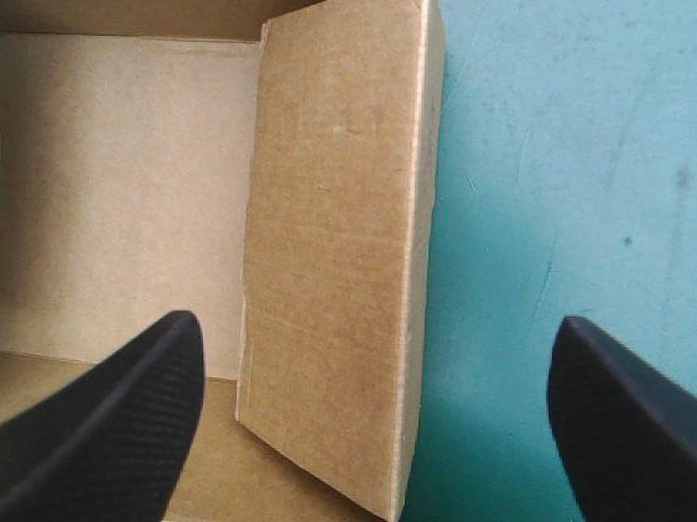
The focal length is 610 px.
Query: Dragging the smooth teal-green cover seen at (603,160) to the left in the image: away from the centre or toward the centre?
Result: toward the centre
Query: If you covered the half of the photo that does show the part of the smooth teal-green cover seen at (603,160), which half would stay visible, right or left?
Result: left
Query: Which way should the camera pan to bring the box seen at (216,98) to the middle of the frame: right or left?
Result: left
Query: To centre the box seen at (216,98) in a zoomed-in view, which direction should the view window pan, right or left?
Result: left
